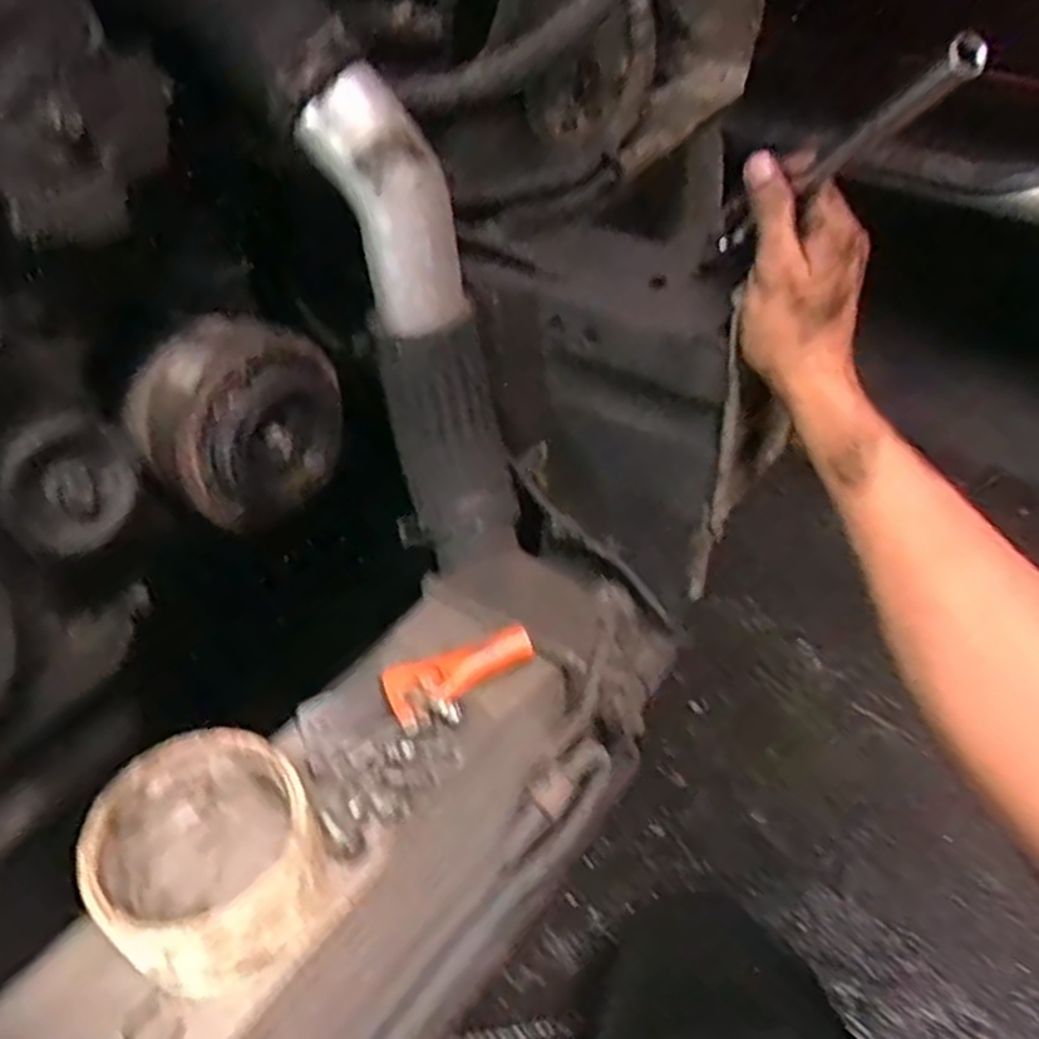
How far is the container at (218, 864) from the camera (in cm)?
36.8
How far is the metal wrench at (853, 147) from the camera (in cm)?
43.9
